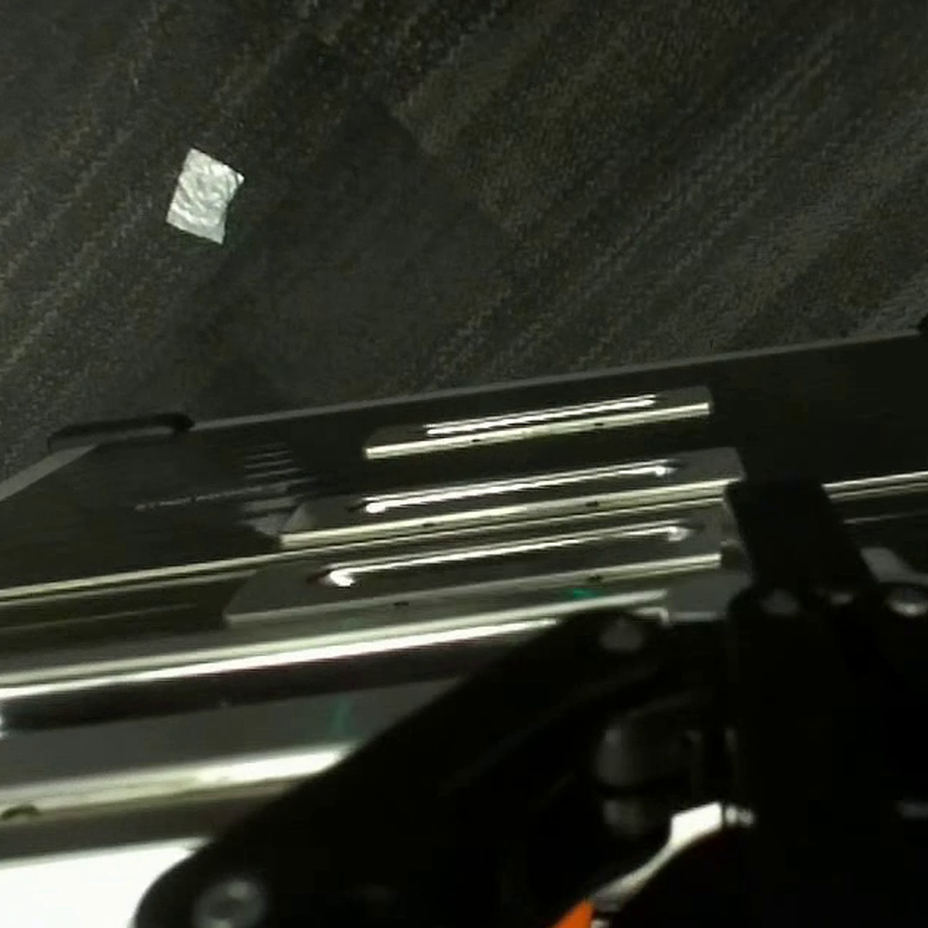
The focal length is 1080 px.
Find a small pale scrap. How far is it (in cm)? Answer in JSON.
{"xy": [205, 196], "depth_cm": 93.5}
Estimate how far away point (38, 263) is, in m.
0.962
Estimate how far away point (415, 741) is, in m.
0.105
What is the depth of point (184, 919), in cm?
8.2
